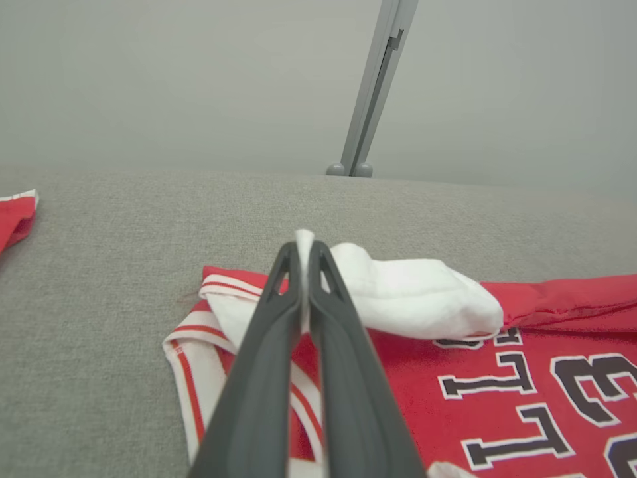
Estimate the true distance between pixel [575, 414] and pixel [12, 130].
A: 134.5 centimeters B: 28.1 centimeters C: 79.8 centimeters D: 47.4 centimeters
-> C
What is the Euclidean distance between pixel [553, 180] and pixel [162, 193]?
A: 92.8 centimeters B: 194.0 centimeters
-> A
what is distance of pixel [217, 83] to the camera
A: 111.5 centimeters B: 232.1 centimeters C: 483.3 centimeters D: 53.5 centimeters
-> D
